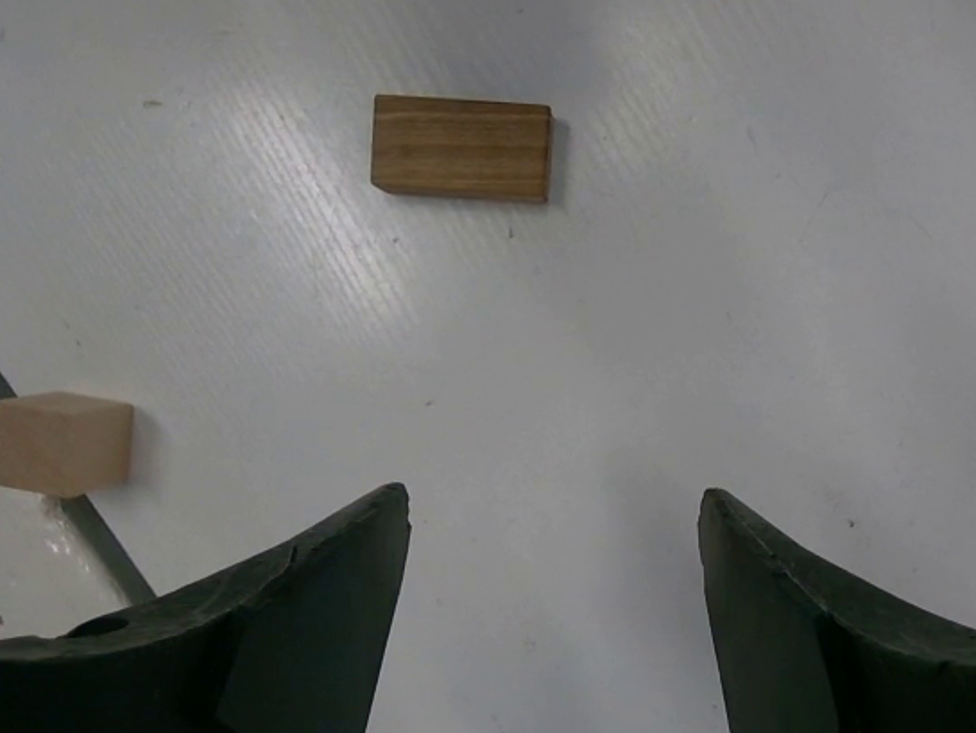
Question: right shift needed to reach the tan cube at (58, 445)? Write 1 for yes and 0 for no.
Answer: 0

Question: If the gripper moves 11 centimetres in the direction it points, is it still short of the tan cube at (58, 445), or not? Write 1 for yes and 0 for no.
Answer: 0

